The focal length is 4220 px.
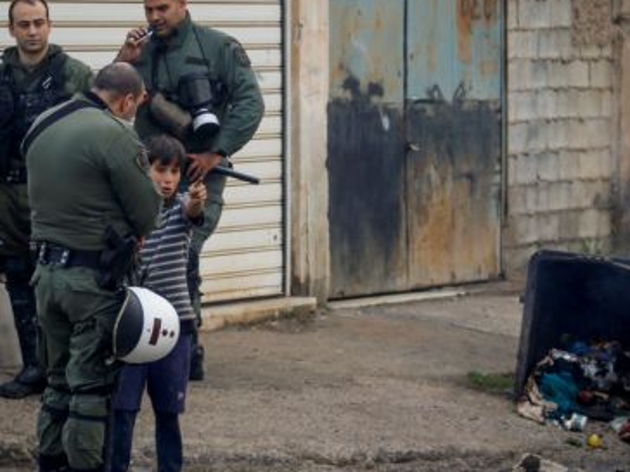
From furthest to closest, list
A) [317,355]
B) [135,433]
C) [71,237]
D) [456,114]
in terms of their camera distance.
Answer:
[456,114], [317,355], [135,433], [71,237]

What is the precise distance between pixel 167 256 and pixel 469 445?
3901mm

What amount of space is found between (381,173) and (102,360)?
36.3ft

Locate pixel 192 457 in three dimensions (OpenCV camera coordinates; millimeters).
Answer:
(-541, 983, 18717)

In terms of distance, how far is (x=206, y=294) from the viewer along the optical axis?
24309mm

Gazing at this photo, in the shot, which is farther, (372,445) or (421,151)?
(421,151)

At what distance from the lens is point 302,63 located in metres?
25.1

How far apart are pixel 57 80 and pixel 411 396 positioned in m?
2.96

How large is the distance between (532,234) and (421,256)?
6.36 ft

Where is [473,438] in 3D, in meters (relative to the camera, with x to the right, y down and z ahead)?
(0.76, 0.97, 20.20)

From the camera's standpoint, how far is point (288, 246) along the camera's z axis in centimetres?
2530

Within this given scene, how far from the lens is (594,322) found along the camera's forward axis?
2155cm

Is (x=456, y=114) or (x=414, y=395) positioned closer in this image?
(x=414, y=395)

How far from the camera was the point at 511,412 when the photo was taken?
21.3m

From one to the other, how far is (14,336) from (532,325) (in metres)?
2.64

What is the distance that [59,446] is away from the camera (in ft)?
52.2

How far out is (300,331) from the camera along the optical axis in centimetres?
2453

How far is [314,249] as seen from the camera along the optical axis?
25470mm

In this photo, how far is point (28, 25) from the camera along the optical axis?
19502mm

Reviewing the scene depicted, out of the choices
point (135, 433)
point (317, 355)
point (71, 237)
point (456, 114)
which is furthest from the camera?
point (456, 114)

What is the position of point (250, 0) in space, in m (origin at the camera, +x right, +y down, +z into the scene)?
(-0.38, -1.38, 24.76)

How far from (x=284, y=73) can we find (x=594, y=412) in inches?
187

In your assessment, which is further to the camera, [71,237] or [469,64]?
[469,64]
